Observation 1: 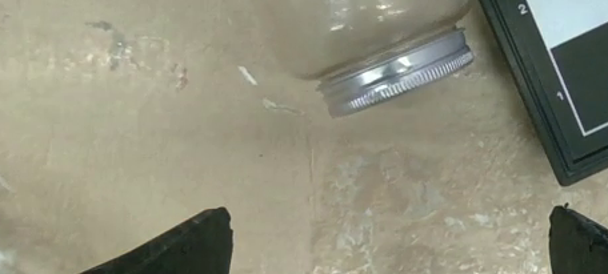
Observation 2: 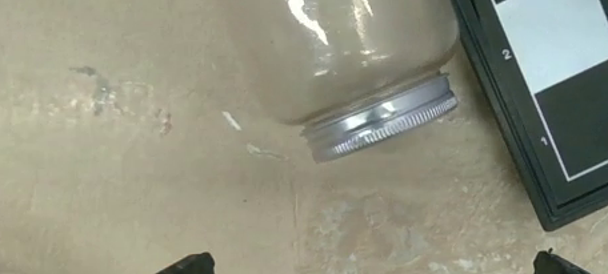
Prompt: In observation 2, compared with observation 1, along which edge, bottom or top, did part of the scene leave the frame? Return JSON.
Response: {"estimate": "bottom"}

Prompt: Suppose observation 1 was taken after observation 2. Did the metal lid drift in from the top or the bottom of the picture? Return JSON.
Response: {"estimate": "the bottom"}

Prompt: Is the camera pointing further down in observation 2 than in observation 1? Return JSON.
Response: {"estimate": "no"}

